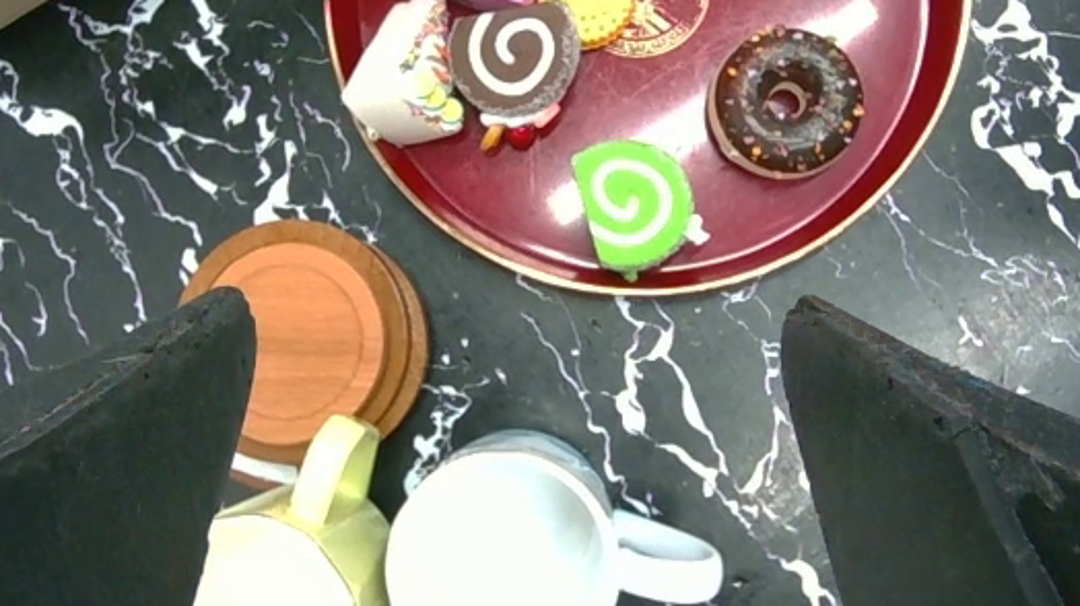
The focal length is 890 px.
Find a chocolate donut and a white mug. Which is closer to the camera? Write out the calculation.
Chocolate donut: pixel (784, 141), depth ~ 39.3 cm
White mug: pixel (516, 555), depth ~ 34.2 cm
Depths: 34.2 < 39.3
Closer: white mug
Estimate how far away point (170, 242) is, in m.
0.449
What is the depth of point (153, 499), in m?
0.110
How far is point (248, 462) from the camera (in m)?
0.420
